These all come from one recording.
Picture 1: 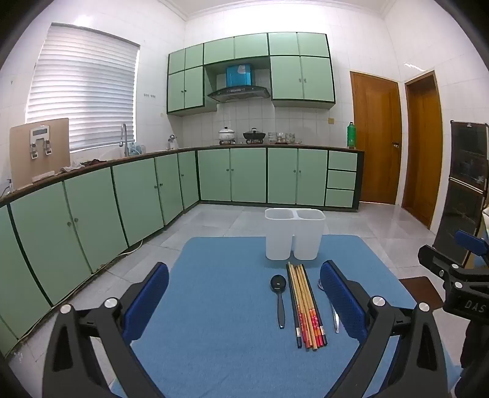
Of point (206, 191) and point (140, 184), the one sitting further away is point (206, 191).
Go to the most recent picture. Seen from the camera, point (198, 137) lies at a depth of 2.80 m.
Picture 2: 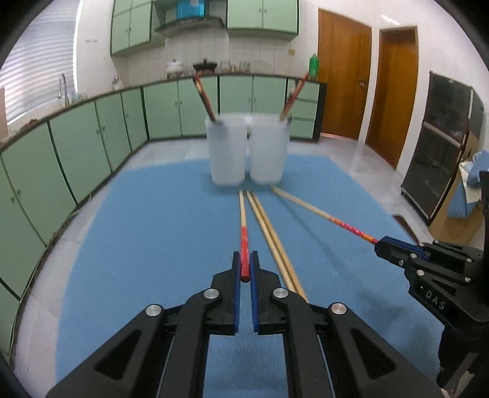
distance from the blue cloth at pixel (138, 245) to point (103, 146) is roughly 1.52 m
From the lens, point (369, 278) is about 0.20 m away.
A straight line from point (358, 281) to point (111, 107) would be 1.95 m long.
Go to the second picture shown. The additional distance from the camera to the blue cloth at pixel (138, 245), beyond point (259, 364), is 0.11 m.
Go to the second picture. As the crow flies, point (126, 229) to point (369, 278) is 0.37 m.
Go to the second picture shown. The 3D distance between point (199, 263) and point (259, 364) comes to 0.14 m.
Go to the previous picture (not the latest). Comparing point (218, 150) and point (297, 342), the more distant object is point (218, 150).
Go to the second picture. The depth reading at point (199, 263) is 0.22 m.
